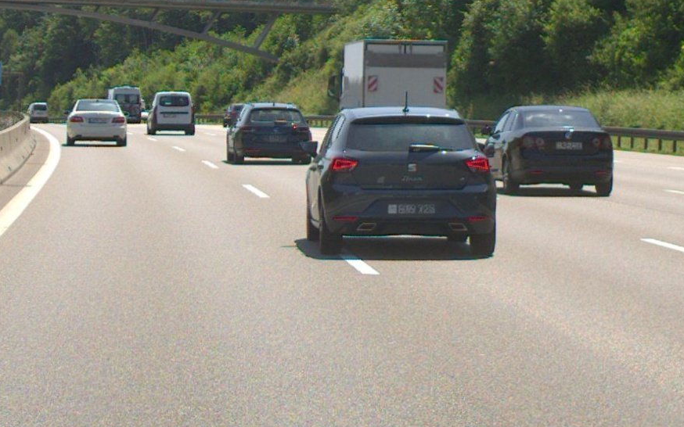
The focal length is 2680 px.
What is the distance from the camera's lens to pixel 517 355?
16.1 metres

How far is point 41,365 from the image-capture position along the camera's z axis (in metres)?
15.0

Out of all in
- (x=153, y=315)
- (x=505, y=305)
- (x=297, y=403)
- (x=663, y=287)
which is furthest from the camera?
(x=663, y=287)

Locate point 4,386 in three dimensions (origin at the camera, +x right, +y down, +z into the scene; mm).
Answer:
(-1754, 896, 13894)

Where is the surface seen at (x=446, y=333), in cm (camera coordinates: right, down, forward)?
(68, 77, 1757)

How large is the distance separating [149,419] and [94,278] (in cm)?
966

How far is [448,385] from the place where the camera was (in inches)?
566

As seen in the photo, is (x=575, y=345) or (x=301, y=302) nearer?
(x=575, y=345)

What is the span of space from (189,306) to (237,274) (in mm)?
3671

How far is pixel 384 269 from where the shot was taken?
2381cm

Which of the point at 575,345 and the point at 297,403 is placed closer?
the point at 297,403

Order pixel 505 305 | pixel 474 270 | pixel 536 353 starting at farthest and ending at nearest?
1. pixel 474 270
2. pixel 505 305
3. pixel 536 353

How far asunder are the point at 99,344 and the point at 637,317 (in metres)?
4.48

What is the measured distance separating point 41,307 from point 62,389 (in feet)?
17.6

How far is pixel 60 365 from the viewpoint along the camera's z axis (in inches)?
593

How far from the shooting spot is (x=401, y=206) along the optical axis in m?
24.1

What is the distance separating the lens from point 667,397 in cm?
1402

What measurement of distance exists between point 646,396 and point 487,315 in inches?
195

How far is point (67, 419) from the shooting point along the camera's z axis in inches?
488

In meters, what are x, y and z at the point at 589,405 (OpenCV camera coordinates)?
(1.23, 0.95, 13.48)

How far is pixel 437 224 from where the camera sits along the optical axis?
946 inches

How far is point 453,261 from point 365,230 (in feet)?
4.82
